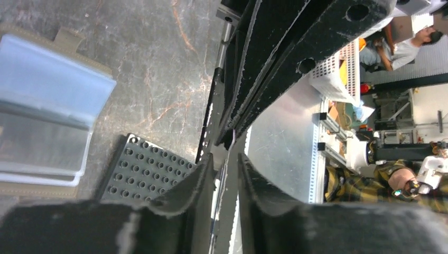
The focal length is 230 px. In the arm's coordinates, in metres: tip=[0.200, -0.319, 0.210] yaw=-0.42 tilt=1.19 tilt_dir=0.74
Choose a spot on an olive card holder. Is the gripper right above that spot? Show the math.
Olive card holder: at (45, 100)
Going straight down, the gripper lands at: (119, 158)
Error right in the image ≈ -0.078 m
Error up in the image ≈ 0.058 m
Image right, in the arm's axes = (cos(yaw), sin(yaw)) = (cos(-0.42), sin(-0.42)) = (0.913, -0.408)
Image up, in the arm's axes = (-sin(yaw), cos(yaw)) = (0.408, 0.913)
Move = error right * image right + error up * image up = -0.078 * (0.913, -0.408) + 0.058 * (0.408, 0.913) = (-0.048, 0.085) m
New position = tip + move = (0.200, -0.319) + (-0.048, 0.085) = (0.152, -0.234) m
Distance to move = sqrt((-0.048)^2 + 0.085^2) = 0.098 m
Lined up (within 0.02 m)? 0.098 >= 0.02, so no
